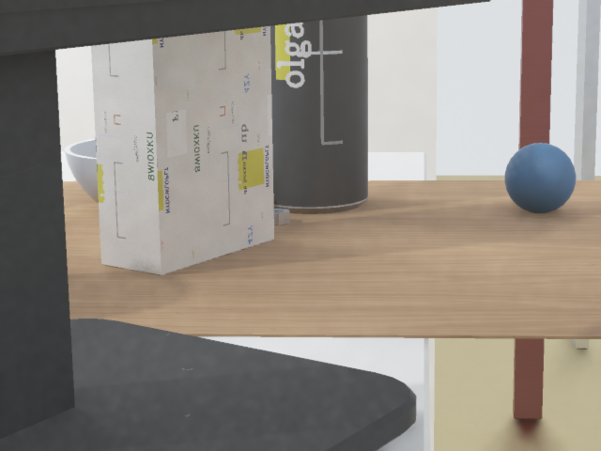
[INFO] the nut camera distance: 725 mm
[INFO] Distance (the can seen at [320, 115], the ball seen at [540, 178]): 127 mm
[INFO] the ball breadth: 38 mm
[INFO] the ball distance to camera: 725 mm
